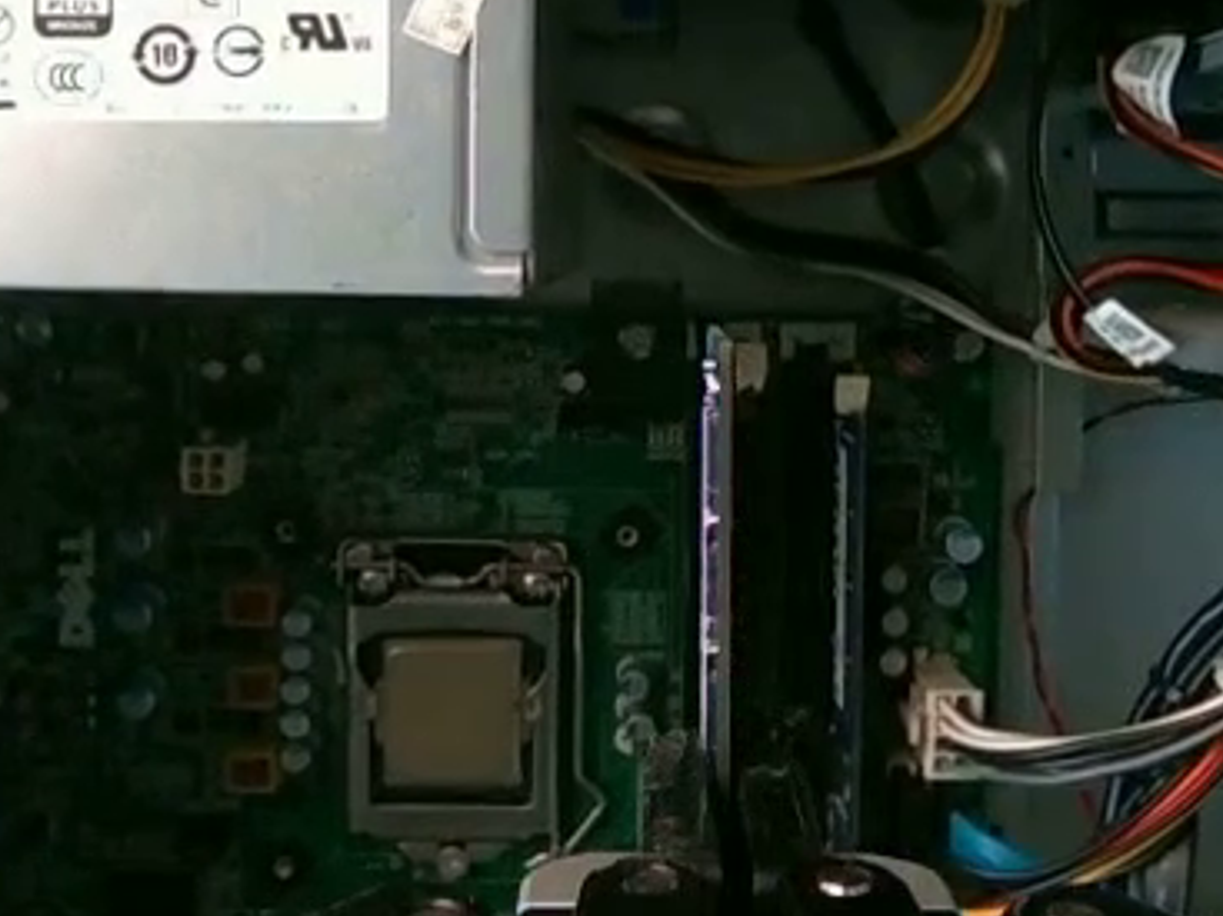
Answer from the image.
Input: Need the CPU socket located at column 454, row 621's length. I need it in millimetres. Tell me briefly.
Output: 65 millimetres.
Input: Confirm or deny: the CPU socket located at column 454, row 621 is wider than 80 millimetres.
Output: no
